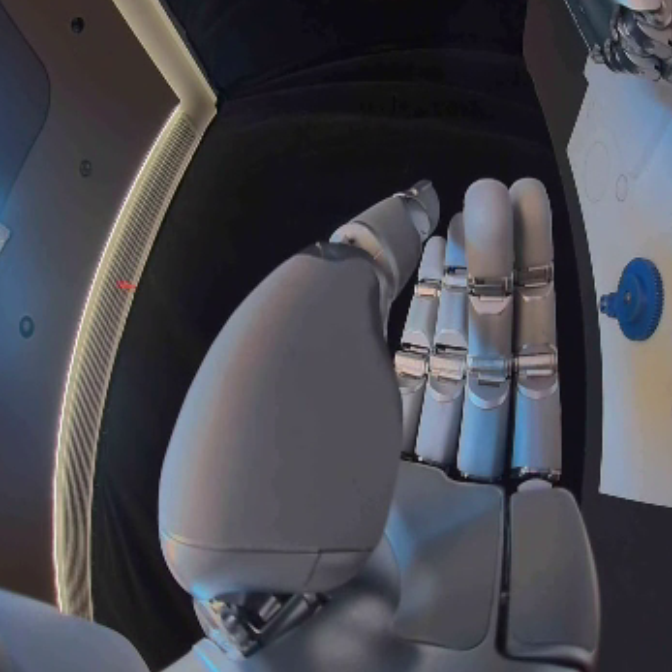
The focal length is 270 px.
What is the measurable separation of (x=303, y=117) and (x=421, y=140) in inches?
21.31

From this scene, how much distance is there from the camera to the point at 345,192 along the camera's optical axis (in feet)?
2.428

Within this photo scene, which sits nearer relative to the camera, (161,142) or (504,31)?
(504,31)

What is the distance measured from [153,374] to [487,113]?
1.438 m

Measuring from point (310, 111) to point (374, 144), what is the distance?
1.274 feet

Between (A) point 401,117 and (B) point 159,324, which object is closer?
(A) point 401,117

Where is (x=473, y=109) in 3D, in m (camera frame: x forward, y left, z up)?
(0.631, -0.433, 0.580)

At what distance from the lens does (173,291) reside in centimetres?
100.3

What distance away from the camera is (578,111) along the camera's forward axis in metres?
0.213

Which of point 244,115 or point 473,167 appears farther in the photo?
point 244,115

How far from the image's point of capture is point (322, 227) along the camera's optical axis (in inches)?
29.21

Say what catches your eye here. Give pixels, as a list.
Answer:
- gear (638, 303)

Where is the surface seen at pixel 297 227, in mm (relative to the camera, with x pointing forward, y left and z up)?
(785, 125, 269)

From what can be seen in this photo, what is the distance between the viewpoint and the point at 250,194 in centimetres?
93.4

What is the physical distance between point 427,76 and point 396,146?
1.082 feet

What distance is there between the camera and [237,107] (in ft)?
4.093

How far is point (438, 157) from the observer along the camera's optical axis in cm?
64.3

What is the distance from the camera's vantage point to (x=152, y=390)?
36.20 inches
